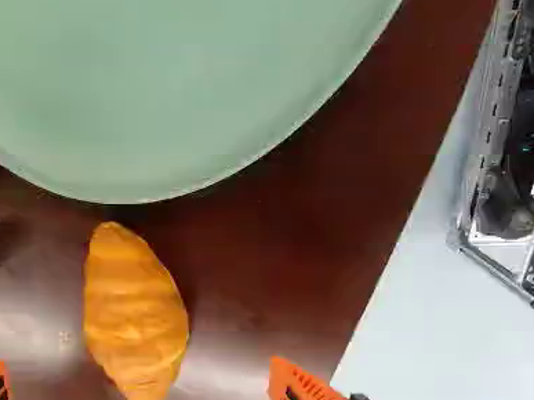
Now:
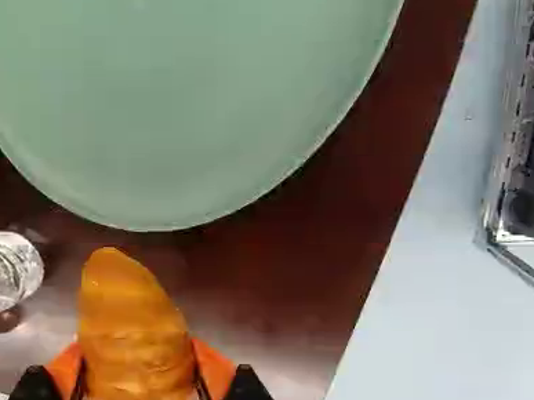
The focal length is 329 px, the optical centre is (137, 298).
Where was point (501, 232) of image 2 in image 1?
[474, 233]
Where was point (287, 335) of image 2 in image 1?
[278, 333]
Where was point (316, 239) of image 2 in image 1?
[318, 217]
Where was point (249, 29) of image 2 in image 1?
out of view
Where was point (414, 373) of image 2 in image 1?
[385, 372]
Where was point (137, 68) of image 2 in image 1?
out of view
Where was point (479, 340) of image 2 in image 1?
[447, 339]
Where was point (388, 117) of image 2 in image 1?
[412, 64]
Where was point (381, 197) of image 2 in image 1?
[398, 166]
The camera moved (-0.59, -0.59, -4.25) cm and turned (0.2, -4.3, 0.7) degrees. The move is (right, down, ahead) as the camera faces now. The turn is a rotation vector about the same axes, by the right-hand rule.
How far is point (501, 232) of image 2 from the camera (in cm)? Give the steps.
In image 1: (474, 233)
Lens distortion: too large to triangulate
Depth by eye ≈ 67.8 cm
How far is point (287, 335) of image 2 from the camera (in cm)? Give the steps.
In image 1: (278, 333)
Lens distortion: small
Corrected for the turn = (278, 333) rotated by (-0.2, 4.3, -0.7) degrees = (309, 334)
Disparity in x = 309 - 287 = 22 px
Pixels from centre = 309 - 137 = 172 px
Depth = (focal length · move right - pixels from centre · move ahead) / disparity = (329 · (-0.59) - 172 · (-4.25)) / 22 = (-194.11 - (-731)) / 22 = 536.89 / 22 = 24.4 cm
